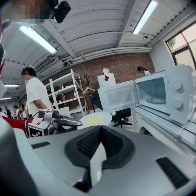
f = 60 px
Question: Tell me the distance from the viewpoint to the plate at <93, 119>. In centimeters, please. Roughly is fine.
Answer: 25 centimeters or so.

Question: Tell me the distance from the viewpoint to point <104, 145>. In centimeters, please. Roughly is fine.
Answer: 9 centimeters or so.

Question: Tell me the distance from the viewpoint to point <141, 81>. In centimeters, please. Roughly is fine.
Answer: 37 centimeters or so.

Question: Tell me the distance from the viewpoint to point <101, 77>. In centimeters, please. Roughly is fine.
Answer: 162 centimeters or so.

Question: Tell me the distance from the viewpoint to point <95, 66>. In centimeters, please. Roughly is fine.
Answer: 212 centimeters or so.

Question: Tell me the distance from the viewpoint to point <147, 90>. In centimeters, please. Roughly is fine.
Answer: 44 centimeters or so.

